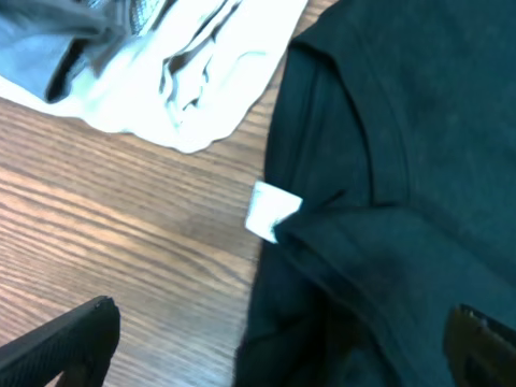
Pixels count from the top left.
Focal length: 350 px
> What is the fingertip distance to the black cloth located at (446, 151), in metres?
0.148 m
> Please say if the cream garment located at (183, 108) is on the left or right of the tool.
Left
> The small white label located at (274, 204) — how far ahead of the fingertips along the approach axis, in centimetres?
9.1 cm
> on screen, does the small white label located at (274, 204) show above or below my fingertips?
Above
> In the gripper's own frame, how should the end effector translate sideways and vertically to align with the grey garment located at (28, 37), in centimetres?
9.3 cm left, then 6.8 cm up
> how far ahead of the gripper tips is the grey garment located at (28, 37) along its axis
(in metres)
0.068 m
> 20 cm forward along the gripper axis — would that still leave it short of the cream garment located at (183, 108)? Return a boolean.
False
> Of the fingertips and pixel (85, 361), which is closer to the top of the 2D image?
The fingertips
